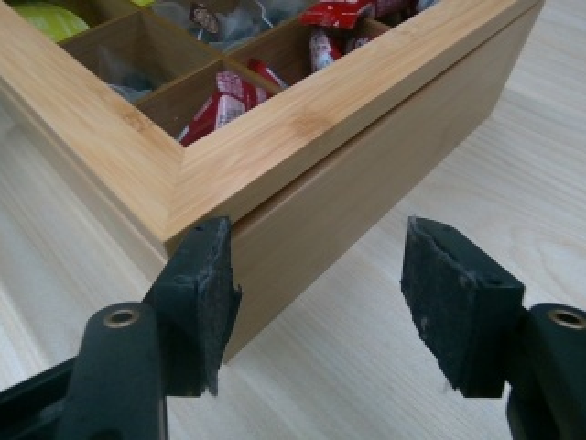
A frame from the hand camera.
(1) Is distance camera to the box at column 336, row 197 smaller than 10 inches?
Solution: yes
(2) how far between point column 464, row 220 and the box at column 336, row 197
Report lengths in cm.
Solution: 9.8 centimetres
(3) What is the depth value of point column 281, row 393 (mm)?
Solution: 163 millimetres
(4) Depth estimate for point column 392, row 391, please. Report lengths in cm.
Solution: 16.3 centimetres
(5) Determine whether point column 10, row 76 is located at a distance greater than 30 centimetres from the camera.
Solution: no
